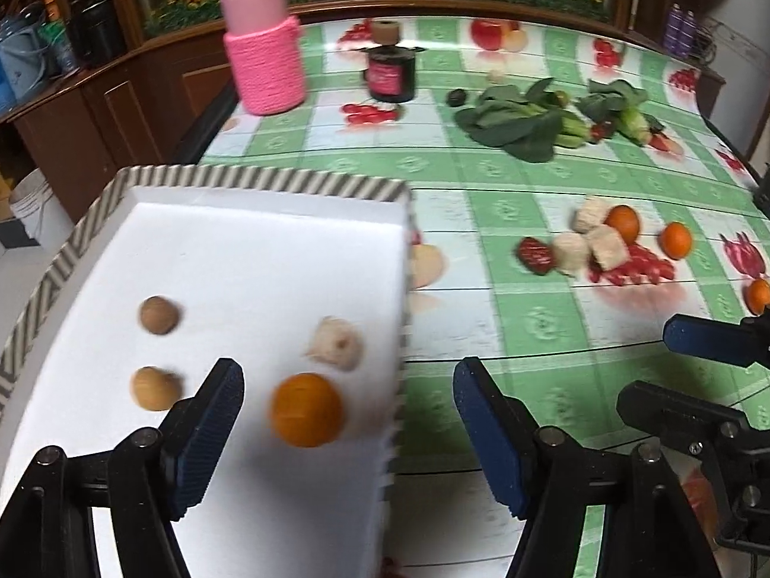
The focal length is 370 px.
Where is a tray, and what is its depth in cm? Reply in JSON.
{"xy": [69, 258], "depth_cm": 19.7}
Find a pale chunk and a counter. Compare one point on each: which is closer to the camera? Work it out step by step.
Pale chunk: pixel (337, 344), depth: about 16.6 cm
Counter: pixel (484, 210), depth: about 25.7 cm
Depths: 16.6 < 25.7
Closer: pale chunk
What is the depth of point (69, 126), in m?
0.98
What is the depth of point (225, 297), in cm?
21.2
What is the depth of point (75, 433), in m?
0.15
